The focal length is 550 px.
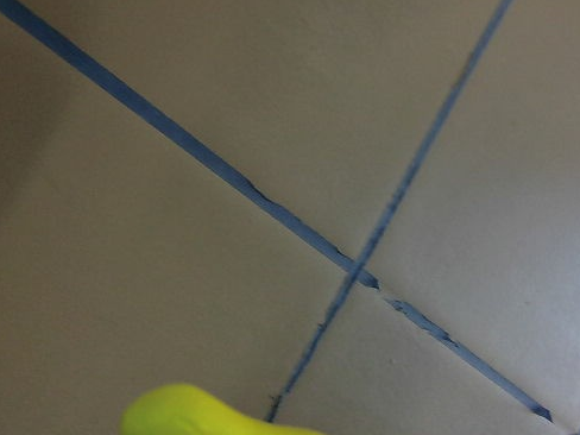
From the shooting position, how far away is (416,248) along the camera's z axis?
1.504 ft

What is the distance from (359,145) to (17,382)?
10.60 inches

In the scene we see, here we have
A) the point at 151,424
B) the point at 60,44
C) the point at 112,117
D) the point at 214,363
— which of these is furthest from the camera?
the point at 214,363

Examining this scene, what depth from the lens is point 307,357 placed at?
41.6 cm

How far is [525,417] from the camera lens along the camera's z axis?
0.589 m

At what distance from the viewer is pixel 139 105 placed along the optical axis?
0.316 m

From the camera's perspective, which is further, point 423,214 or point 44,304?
point 423,214

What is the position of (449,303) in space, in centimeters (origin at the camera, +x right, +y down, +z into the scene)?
(14.1, 7.6, 49.2)

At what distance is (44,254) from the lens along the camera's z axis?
0.303 meters

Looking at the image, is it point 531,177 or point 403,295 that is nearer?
point 403,295

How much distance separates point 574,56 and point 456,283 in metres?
0.248

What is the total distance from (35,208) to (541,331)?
50.1 centimetres

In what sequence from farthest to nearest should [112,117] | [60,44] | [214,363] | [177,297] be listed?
1. [214,363]
2. [177,297]
3. [112,117]
4. [60,44]

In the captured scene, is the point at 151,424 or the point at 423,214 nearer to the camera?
the point at 151,424

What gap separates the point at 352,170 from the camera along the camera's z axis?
408mm

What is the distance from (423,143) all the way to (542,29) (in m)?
0.171

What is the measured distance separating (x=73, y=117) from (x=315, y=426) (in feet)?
0.951

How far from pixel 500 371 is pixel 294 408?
24.5cm

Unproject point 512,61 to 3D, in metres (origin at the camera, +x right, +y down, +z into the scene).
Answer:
(0.193, -0.136, 0.482)

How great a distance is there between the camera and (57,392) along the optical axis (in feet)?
1.049

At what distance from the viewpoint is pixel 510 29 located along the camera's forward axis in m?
0.474

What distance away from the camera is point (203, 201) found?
1.143 ft

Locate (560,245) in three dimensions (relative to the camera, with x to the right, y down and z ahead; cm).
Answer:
(27.6, 2.8, 56.9)
